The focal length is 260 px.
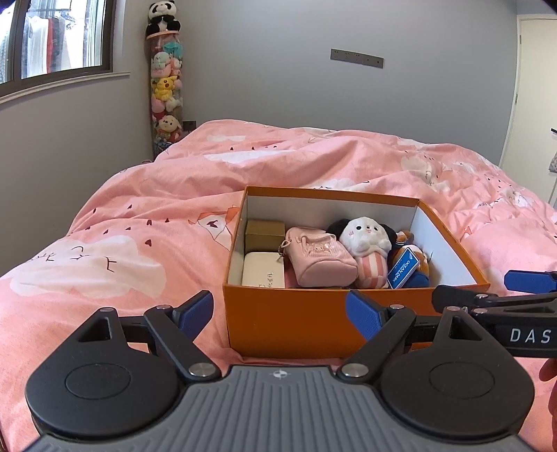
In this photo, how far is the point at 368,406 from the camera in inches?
1.77

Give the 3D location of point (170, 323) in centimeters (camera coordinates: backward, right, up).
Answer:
(-8.7, -4.1, -3.4)

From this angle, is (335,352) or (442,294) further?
(335,352)

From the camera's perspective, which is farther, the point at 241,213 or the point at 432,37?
the point at 432,37

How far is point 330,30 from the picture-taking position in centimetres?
152.7

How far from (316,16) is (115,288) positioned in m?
2.18

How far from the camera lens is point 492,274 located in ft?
1.03

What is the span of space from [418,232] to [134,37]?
7.012 feet

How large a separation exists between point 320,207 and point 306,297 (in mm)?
219

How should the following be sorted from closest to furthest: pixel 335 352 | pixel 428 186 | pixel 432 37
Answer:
1. pixel 335 352
2. pixel 428 186
3. pixel 432 37

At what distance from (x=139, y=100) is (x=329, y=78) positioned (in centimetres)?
148.2

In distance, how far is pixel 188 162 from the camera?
20.83 inches

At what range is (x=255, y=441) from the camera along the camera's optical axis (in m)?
0.04

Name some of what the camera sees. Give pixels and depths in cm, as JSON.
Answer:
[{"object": "open orange box", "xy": [289, 315], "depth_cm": 22.6}, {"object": "blue tag", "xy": [405, 266], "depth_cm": 33.5}, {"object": "striped cup", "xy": [372, 271], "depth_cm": 34.3}, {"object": "pink duvet", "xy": [121, 243], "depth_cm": 29.3}, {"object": "pink pouch", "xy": [322, 257], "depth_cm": 32.3}, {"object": "cream case", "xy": [262, 275], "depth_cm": 35.0}]

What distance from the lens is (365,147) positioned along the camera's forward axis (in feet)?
2.04

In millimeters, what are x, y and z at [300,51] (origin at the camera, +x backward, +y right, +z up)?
(-1643, 167, 1393)

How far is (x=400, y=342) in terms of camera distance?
7.3 cm

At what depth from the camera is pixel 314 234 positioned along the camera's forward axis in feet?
1.30
